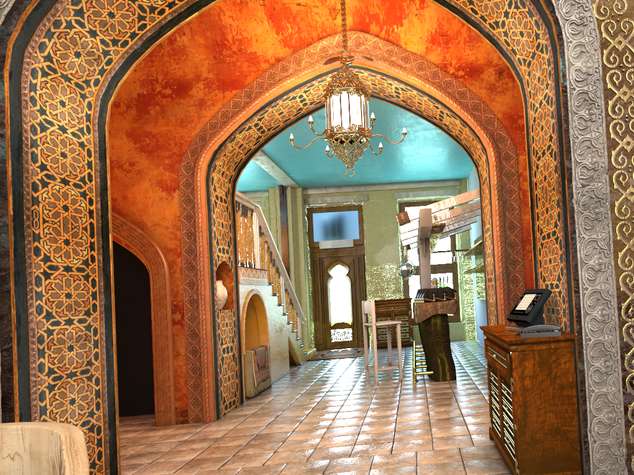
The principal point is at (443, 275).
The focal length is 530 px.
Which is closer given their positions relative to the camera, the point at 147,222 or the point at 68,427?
the point at 68,427

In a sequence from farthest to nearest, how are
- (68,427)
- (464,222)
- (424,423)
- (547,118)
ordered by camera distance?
(464,222), (424,423), (547,118), (68,427)

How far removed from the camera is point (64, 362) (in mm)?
3768

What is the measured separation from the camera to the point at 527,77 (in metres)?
4.40

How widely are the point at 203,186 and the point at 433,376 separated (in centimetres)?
429

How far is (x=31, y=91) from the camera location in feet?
11.8

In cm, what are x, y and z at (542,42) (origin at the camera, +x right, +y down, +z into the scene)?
(69, -170, 386)

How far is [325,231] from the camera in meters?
14.5

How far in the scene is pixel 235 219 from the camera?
7637 mm

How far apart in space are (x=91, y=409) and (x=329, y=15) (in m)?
4.96

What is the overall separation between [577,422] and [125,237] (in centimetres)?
577

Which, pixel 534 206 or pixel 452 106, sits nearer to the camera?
pixel 534 206

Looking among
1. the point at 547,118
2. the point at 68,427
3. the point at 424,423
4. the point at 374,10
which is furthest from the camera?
the point at 374,10

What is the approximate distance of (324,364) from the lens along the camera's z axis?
11305 millimetres

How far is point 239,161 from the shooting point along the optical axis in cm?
740

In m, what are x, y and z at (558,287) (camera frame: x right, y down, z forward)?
(0.84, 0.09, 3.87)

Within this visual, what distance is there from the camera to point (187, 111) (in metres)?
6.55

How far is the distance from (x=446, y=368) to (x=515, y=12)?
214 inches

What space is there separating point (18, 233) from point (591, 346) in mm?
3775

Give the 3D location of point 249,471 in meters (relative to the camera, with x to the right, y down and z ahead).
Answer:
(-1.60, 1.65, 4.41)

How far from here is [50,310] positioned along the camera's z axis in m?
3.66

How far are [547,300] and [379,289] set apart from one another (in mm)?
10442

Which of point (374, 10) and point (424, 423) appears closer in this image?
point (424, 423)
